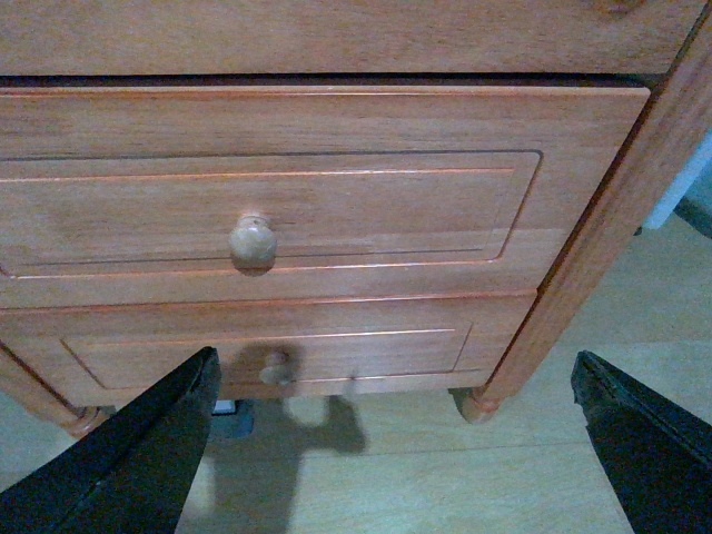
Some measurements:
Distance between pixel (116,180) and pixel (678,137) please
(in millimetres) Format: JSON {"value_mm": 273}
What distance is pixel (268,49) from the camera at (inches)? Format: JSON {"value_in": 6.8}
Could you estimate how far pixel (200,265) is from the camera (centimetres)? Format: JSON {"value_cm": 25.3}
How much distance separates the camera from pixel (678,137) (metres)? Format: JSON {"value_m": 0.219}
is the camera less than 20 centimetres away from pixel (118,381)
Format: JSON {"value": false}
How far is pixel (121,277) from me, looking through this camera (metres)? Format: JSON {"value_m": 0.256}
